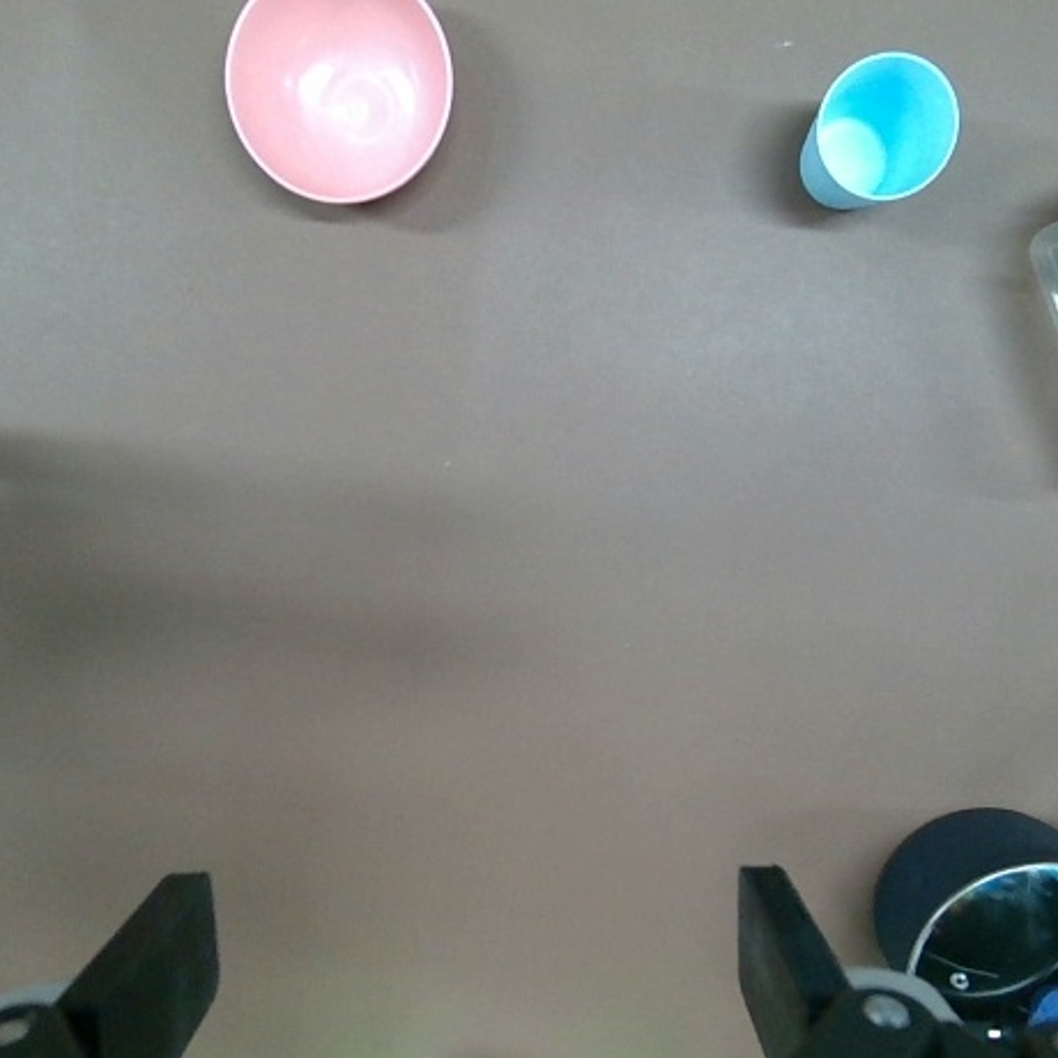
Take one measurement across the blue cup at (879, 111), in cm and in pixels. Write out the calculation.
Real span ≈ 8.4 cm
Endpoints: (879, 54), (879, 201)
Span in pixels = 201 - 54 = 147 px
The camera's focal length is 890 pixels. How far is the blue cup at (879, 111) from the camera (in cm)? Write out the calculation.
Distance = focal length × real span / span in pixels = 890 × 8.4 / 147 = 50.9 cm
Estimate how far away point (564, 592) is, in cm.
62.1
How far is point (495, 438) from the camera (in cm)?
60.3
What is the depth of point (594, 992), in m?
0.681
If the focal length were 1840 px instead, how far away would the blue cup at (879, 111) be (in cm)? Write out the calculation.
Distance = focal length × real span / span in pixels = 1840 × 8.4 / 147 = 105.1 cm
